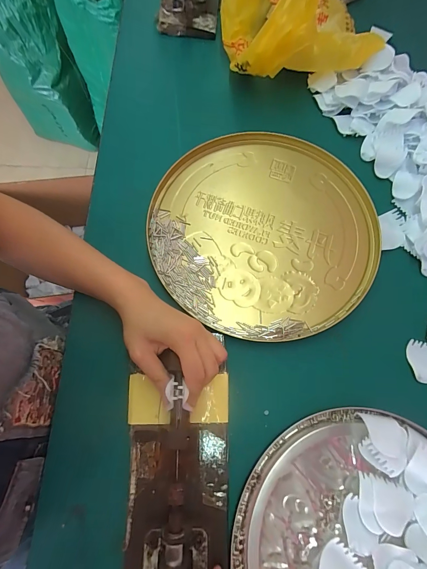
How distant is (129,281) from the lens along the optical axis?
331 millimetres

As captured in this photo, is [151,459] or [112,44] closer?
[151,459]

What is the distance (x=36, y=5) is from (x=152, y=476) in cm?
133.8

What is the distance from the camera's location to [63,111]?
1146 millimetres

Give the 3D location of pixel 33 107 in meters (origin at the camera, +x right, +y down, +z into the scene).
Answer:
(-0.707, -0.693, 1.176)

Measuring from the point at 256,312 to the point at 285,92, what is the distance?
0.368m

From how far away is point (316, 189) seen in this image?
0.423 metres

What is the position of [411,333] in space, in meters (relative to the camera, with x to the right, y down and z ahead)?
(0.240, 0.060, 0.365)

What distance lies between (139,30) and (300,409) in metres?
0.674

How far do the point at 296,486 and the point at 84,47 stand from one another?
45.80 inches

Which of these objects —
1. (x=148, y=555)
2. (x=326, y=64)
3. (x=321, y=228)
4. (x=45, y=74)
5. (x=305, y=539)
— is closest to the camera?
(x=148, y=555)

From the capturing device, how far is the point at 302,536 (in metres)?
0.291

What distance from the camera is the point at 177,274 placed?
38.1 centimetres

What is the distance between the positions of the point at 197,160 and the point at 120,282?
224mm

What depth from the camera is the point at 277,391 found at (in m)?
0.340

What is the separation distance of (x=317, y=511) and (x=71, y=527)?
0.243 m

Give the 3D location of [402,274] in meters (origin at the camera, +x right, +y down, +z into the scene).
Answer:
(0.249, -0.013, 0.395)

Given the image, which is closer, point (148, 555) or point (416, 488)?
point (148, 555)

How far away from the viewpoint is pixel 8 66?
3.457 feet

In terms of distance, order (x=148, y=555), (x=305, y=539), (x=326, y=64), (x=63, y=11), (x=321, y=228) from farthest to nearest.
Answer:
(x=63, y=11), (x=326, y=64), (x=321, y=228), (x=305, y=539), (x=148, y=555)

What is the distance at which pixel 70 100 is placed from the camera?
1.118 metres

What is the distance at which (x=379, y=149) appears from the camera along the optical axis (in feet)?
1.462

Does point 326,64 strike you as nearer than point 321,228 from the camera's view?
No
